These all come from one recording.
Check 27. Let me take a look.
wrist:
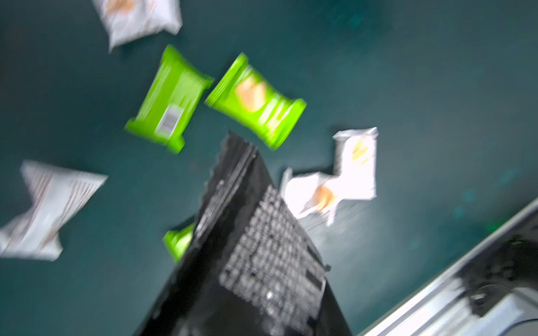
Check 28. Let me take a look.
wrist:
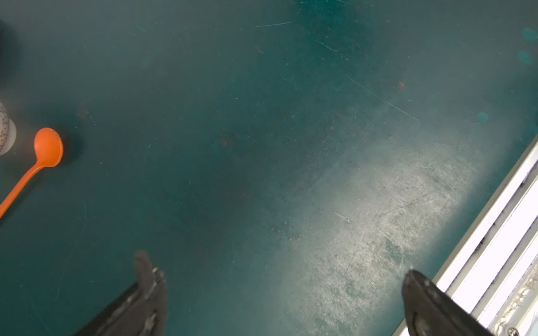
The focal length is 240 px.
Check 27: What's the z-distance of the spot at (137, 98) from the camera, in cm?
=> 23.8
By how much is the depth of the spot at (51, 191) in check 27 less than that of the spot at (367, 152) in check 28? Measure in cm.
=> 5.6
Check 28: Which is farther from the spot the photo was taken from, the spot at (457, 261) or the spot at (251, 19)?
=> spot at (251, 19)
